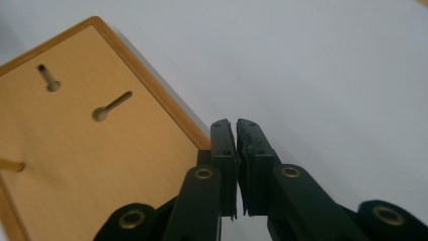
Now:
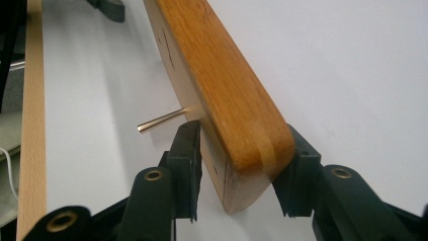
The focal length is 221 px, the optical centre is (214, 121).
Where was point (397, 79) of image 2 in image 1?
[255, 63]
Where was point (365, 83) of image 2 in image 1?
[220, 79]
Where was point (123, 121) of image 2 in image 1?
out of view
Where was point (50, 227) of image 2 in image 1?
on the gripper
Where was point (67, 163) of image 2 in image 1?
out of view
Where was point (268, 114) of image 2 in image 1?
moved
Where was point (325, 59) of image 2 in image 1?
[170, 60]
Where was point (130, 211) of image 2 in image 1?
on the gripper
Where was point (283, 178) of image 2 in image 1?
on the gripper
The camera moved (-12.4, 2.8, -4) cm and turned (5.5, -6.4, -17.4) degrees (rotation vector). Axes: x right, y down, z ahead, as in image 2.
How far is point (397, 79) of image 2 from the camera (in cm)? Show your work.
Same point in image 1: (255, 63)
Lens distortion: small
With the camera's turn undone = (255, 63) rotated by (-5.5, 6.4, 17.4) degrees = (293, 102)
Parallax in x = 293 - 397 = -104 px
Pixels from centre = 293 - 214 = 79 px
Depth = (focal length * move right - pixels from centre * move ahead) / parallax = (221 * (-12.4) - 79 * (-4)) / (-104) = (-2740.4 - (-316)) / (-104) = -2424.4 / (-104) = 23.3 cm
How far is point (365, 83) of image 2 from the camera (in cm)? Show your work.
Same point in image 1: (220, 79)
Lens distortion: small
With the camera's turn undone = (220, 79) rotated by (-5.5, 6.4, 17.4) degrees = (253, 107)
Parallax in x = 253 - 365 = -112 px
Pixels from centre = 253 - 214 = 39 px
Depth = (focal length * move right - pixels from centre * move ahead) / parallax = (221 * (-12.4) - 39 * (-4)) / (-112) = (-2740.4 - (-156)) / (-112) = -2584.4 / (-112) = 23.1 cm
